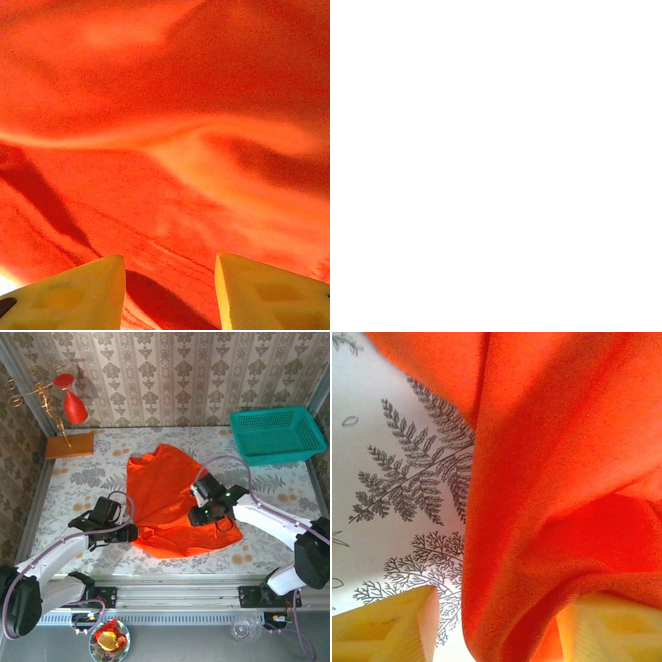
What's the range from the camera to the spot at pixel column 565, row 362? A rough figure will do.
Answer:
5 inches
Tell me by how much the spot at pixel column 471, row 531 is farther from the camera than the spot at pixel column 405, row 619. A rough figure will do.
Answer:
2 inches
In this picture, how far from the camera is the t-shirt near column 568, row 467? A rough figure will do.
Answer:
5 inches
The spot at pixel column 605, row 342 and the spot at pixel column 608, row 634: which one is nearer to the camera?
Answer:
the spot at pixel column 608, row 634
